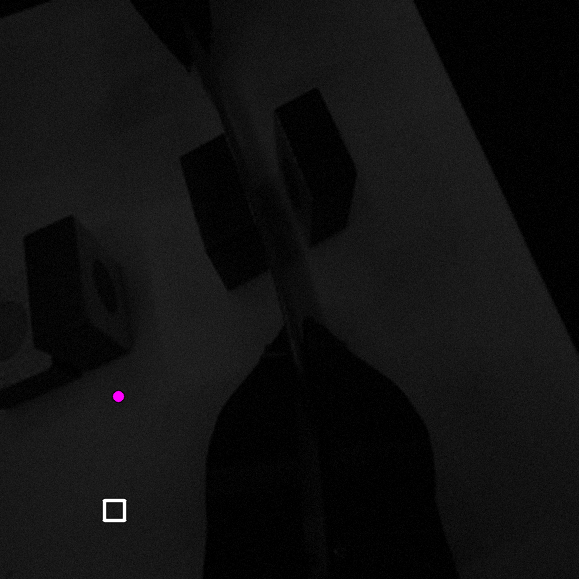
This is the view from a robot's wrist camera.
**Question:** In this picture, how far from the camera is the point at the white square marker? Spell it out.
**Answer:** One hundred thirty-nine millimetres

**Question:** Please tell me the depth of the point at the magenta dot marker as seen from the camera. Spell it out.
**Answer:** One hundred forty-nine millimetres

